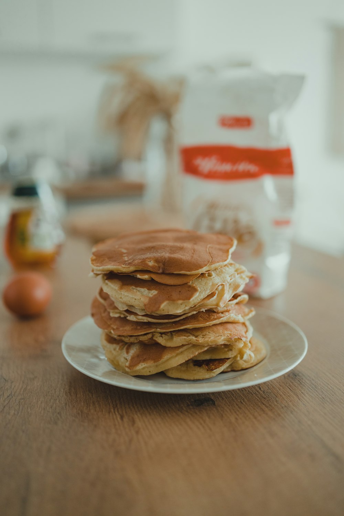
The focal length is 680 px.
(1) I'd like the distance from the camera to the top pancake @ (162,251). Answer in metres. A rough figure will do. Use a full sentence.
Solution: The camera is separated from the top pancake @ (162,251) by 0.58 m.
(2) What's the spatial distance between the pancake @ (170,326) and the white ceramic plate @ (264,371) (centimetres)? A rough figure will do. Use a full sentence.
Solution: The distance separating the pancake @ (170,326) and the white ceramic plate @ (264,371) is roughly 9 cm.
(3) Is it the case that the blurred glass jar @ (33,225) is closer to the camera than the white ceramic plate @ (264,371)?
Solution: Nope
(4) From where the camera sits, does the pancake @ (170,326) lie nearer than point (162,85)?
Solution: Yep
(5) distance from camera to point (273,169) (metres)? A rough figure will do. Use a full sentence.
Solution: The range from the camera to point (273,169) is 0.78 m.
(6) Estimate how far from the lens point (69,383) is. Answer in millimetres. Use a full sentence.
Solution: The distance from the camera to point (69,383) is 586 mm.
